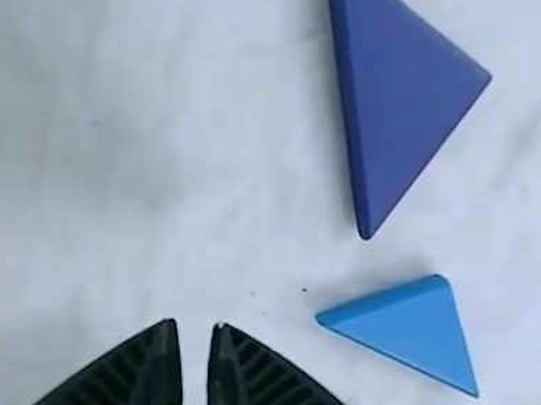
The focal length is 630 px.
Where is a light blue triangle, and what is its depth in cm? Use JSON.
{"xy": [409, 331], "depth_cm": 16.0}
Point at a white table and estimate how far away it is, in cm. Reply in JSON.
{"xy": [110, 137], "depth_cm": 15.6}
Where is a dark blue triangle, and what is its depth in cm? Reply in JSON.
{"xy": [395, 82], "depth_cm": 14.8}
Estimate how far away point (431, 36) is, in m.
0.15
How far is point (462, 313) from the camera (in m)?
0.17
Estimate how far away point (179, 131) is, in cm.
15.6
